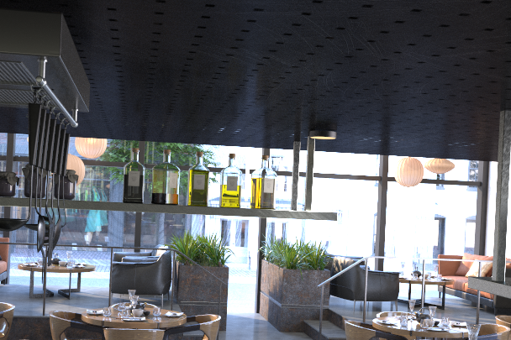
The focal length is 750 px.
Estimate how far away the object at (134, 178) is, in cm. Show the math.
Edges: (135, 147), (132, 203)
Real span ≈ 27.9 cm
Span in the image = sqrt((135 - 132)^2 + (203 - 147)^2) = 56 px
Depth = focal length * real span / span in the image = 750 * 27.9 / 56 = 373.7 cm
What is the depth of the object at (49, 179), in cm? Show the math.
Edges: (54, 118), (48, 257)
Real span ≈ 31.5 cm
Span in the image = sqrt((54 - 48)^2 + (257 - 118)^2) = 139 px
Depth = focal length * real span / span in the image = 750 * 31.5 / 139 = 170.0 cm
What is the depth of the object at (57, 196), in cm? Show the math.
Edges: (62, 124), (51, 257)
Real span ≈ 32.2 cm
Span in the image = sqrt((62 - 51)^2 + (257 - 124)^2) = 133 px
Depth = focal length * real span / span in the image = 750 * 32.2 / 133 = 181.6 cm
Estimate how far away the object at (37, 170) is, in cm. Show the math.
Edges: (40, 104), (38, 251)
Real span ≈ 27.8 cm
Span in the image = sqrt((40 - 38)^2 + (251 - 104)^2) = 147 px
Depth = focal length * real span / span in the image = 750 * 27.8 / 147 = 141.8 cm
